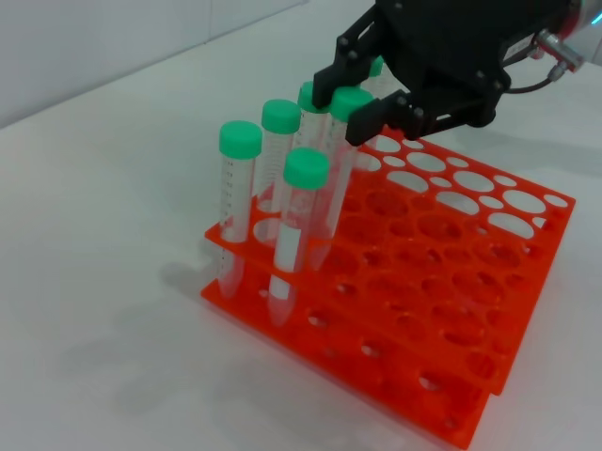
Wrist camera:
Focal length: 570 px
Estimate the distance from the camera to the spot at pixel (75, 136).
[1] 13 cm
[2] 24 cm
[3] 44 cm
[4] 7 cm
[3] 44 cm
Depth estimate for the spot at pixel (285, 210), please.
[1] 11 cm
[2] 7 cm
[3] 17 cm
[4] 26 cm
[4] 26 cm
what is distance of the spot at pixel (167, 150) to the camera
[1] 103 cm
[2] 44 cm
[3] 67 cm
[2] 44 cm
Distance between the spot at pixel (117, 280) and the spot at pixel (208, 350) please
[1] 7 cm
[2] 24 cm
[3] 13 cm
[1] 7 cm
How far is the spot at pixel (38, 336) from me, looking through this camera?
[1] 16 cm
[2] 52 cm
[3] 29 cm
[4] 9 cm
[3] 29 cm
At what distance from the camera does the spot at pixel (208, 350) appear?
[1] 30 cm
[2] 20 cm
[1] 30 cm
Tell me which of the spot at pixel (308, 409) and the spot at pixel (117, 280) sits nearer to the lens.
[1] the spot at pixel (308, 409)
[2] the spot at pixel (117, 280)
[1] the spot at pixel (308, 409)
